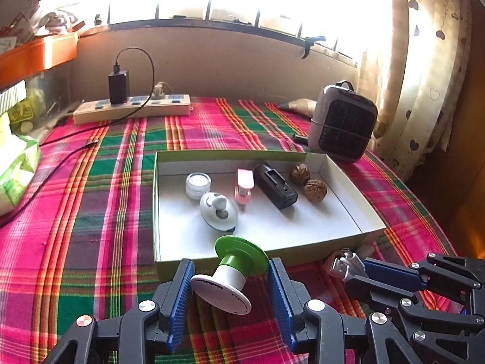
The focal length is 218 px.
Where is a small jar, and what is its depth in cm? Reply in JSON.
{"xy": [198, 185], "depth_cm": 22.5}
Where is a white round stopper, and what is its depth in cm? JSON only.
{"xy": [219, 211], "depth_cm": 20.0}
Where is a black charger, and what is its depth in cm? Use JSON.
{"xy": [275, 190], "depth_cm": 24.1}
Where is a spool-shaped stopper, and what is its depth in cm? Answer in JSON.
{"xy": [230, 275], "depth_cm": 10.3}
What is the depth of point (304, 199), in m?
0.265
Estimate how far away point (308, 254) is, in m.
0.181
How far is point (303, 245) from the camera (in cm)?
16.6
